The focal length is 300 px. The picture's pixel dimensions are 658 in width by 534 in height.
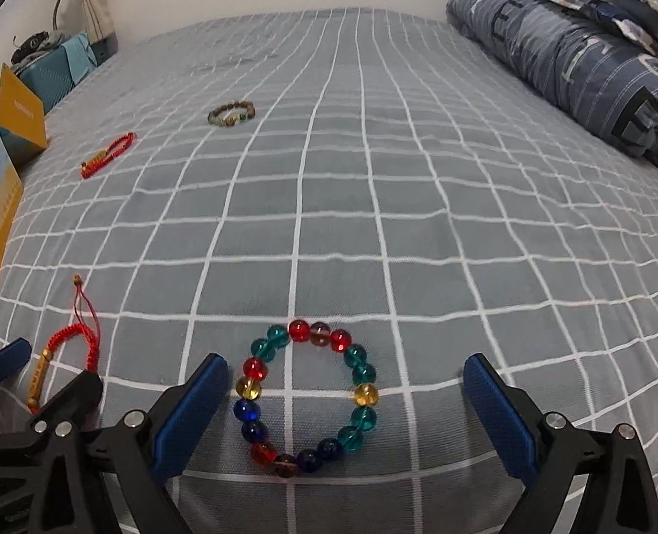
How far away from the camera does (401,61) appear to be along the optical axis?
0.495 metres

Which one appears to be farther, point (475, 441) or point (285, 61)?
point (285, 61)

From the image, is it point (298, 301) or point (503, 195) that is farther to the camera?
point (503, 195)

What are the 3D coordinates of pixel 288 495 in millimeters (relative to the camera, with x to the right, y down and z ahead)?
(-17, 86, 86)

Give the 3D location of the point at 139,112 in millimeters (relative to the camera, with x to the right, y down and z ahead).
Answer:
(-299, -243, 344)

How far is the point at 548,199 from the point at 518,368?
17.1 centimetres

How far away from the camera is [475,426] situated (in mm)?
98

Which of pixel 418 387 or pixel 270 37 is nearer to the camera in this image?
pixel 418 387

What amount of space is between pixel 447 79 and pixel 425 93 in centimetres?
15.7

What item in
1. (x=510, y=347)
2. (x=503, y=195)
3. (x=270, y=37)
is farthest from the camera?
(x=270, y=37)

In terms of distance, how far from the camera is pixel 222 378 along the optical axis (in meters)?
0.107

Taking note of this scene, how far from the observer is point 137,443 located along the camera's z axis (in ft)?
0.171

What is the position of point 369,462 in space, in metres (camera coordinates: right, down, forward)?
(0.014, 0.074, 0.094)

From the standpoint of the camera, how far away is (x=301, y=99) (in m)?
0.308

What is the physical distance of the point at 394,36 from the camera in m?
0.647

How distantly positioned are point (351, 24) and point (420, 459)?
1.039m

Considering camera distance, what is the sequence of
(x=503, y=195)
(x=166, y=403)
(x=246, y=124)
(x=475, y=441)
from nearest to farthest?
(x=166, y=403) < (x=475, y=441) < (x=503, y=195) < (x=246, y=124)

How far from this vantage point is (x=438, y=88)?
1.210 feet

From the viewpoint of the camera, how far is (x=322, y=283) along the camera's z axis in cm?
14.8

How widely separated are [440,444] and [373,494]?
33 millimetres

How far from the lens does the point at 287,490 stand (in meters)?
0.087

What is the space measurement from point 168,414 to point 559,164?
1.228 ft

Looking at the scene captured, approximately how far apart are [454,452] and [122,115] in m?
0.569
